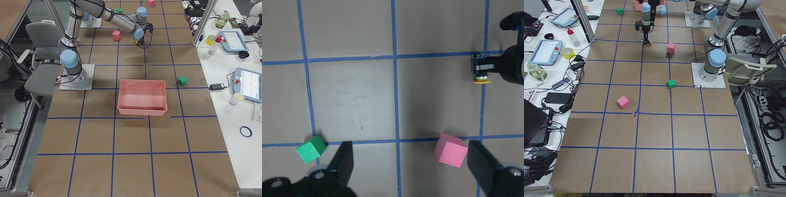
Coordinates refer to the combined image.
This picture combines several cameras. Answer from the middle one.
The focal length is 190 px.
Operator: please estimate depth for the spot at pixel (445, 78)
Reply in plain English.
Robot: Estimated at 51.7 cm.
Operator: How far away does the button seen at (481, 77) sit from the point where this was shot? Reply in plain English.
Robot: I'd say 48.8 cm.
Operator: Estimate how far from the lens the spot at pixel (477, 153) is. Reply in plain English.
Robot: About 12.7 cm.
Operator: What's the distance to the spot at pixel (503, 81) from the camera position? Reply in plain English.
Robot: It's 51.9 cm away.
